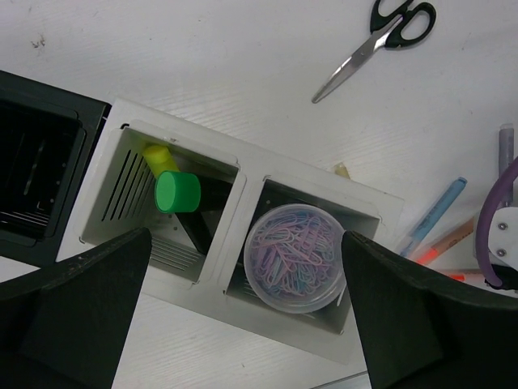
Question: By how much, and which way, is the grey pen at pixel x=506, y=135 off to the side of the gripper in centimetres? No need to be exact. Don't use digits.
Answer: right twenty-six centimetres

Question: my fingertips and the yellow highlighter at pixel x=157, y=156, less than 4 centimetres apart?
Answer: no

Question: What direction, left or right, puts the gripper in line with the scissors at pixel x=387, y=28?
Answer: right

